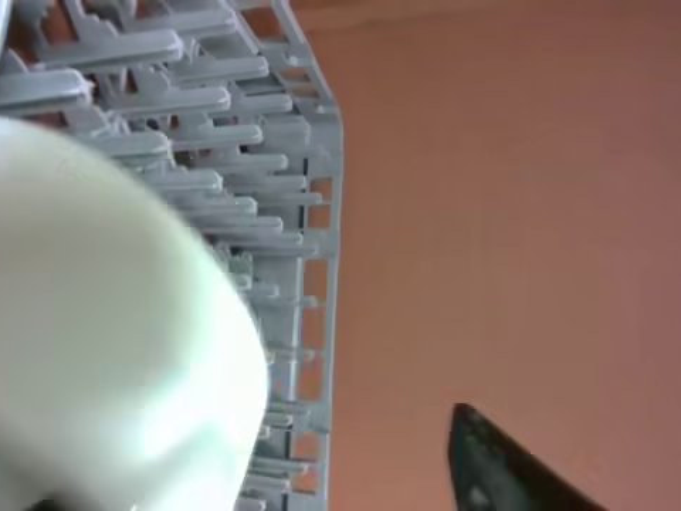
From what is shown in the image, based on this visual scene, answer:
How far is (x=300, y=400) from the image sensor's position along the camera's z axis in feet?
1.568

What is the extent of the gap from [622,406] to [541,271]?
160mm

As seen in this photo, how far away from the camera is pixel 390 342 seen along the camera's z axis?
1.778ft

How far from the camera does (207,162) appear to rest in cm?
36.8

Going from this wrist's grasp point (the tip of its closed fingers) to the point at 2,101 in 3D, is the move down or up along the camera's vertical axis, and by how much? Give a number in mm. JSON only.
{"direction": "up", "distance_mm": 91}

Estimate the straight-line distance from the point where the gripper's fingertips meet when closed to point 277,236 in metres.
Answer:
0.306

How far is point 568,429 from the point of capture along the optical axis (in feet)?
1.635

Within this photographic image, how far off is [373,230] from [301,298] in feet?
0.425

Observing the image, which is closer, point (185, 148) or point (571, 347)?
point (185, 148)

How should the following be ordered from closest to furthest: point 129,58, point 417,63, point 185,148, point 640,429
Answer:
point 129,58 → point 185,148 → point 640,429 → point 417,63

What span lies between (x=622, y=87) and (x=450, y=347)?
0.348 meters

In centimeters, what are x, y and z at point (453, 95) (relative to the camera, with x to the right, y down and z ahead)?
(13.5, -19.2, 55.9)

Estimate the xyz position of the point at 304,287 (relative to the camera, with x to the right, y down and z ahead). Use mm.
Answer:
(-40, 35, 511)

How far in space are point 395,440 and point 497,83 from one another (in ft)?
1.424

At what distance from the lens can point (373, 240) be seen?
1.834 ft

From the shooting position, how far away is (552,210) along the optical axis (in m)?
0.525

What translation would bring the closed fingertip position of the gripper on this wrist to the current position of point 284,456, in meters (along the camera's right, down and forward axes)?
(-0.053, 0.169, 0.370)

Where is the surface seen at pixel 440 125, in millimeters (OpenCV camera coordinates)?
(120, -156, 558)

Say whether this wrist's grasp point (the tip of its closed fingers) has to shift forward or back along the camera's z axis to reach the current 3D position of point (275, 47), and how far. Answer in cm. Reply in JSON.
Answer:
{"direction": "forward", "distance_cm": 29.4}

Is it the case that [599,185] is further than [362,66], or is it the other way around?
[362,66]

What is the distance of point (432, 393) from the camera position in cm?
52.8

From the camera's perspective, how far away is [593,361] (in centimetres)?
50.1

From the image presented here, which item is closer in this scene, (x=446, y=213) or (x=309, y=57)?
(x=309, y=57)

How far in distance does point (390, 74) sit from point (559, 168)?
0.752ft

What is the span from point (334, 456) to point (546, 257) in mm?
332

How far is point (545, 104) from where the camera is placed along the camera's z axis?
0.537 m

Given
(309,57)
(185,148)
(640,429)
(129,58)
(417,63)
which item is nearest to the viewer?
(129,58)
